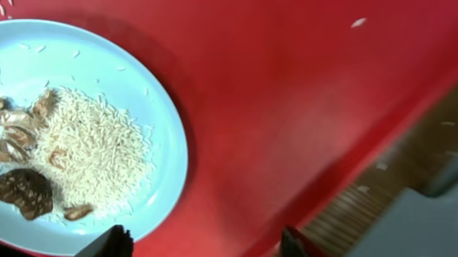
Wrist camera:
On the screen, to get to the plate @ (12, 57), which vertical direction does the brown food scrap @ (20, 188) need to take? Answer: Up.
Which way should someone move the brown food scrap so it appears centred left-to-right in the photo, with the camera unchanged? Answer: Right.
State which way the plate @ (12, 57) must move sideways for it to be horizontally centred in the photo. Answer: Right.
